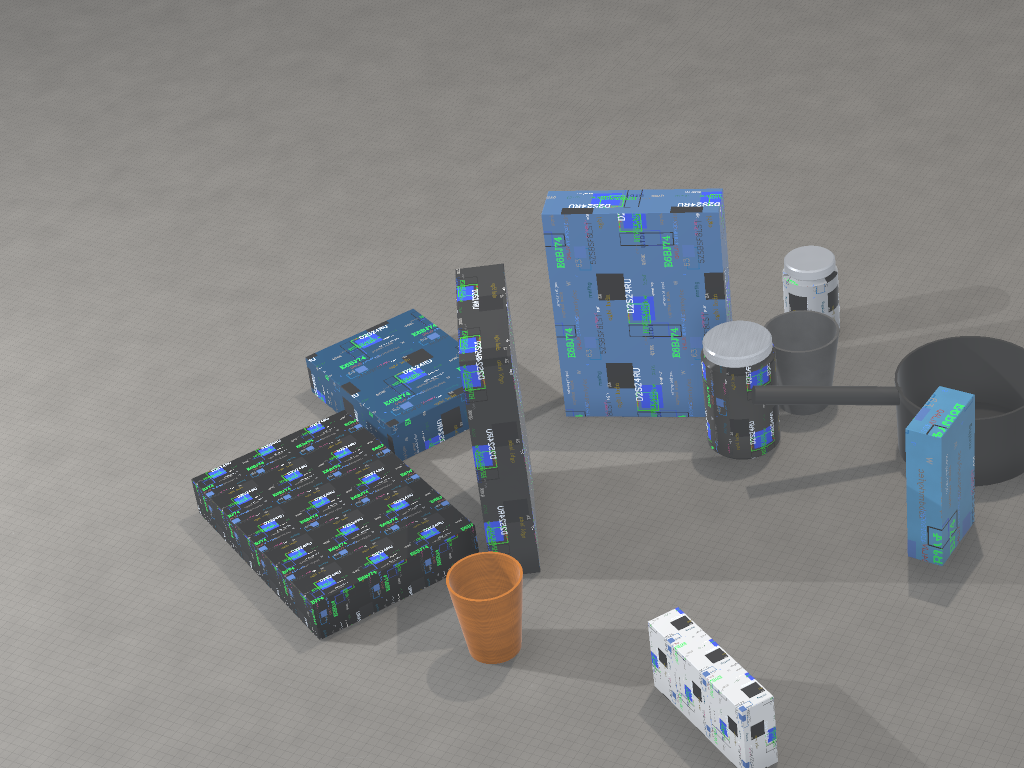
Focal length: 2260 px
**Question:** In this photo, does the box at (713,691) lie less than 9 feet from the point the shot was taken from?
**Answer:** Yes.

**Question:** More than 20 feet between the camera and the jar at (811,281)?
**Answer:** No.

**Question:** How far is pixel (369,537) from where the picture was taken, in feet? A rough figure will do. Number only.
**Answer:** 8

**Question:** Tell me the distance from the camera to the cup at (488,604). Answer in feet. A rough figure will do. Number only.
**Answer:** 8

